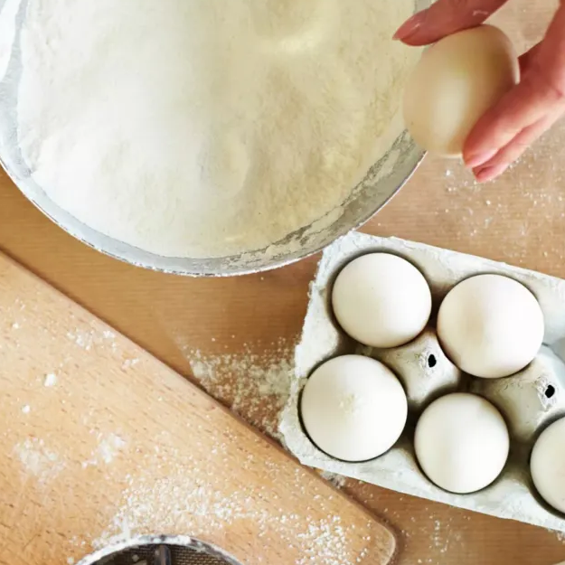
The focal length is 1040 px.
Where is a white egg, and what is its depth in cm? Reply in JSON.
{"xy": [457, 87], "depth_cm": 38.0}
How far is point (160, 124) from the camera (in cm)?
44.7
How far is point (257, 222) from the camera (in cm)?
44.6
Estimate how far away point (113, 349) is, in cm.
48.8
